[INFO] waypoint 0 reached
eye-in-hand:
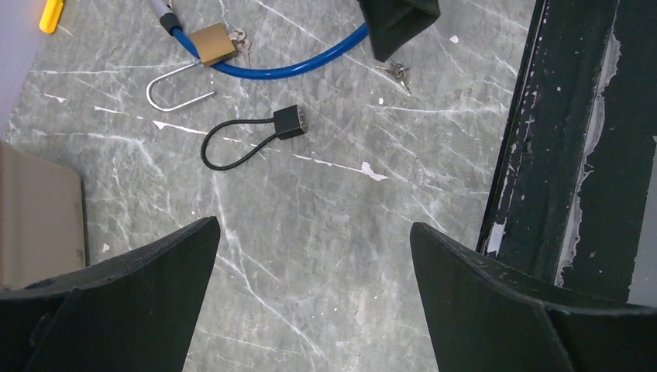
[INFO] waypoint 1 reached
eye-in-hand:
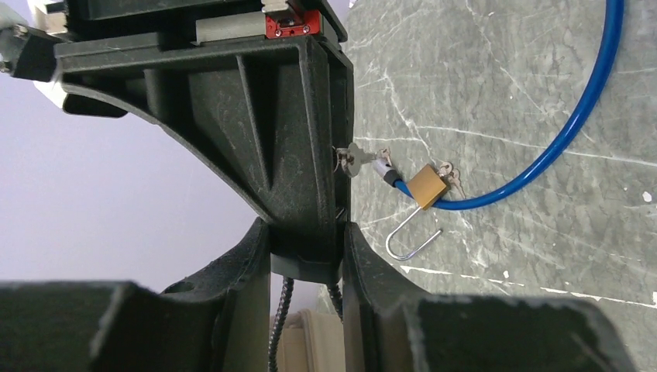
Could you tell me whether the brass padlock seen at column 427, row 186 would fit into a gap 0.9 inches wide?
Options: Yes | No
No
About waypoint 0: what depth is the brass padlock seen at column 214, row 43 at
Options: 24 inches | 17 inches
17 inches
